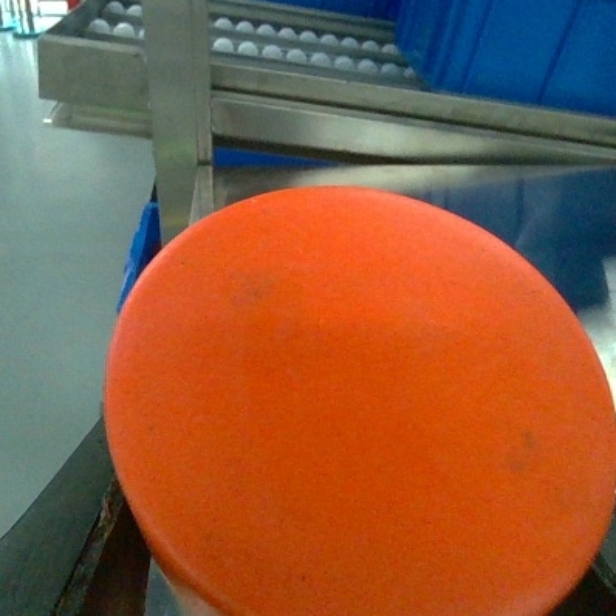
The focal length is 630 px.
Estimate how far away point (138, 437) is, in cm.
6.3
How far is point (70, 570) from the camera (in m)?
0.06
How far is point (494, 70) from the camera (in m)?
0.77
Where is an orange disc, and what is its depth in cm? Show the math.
Location: (362, 392)
Edge pixels: (106, 400), (612, 400)
Apparent span = 612 - 106 = 506 px
Real span ~ 5.3 cm
Depth = focal length * real span / apparent span = 630 * 5.3 / 506 = 6.6 cm
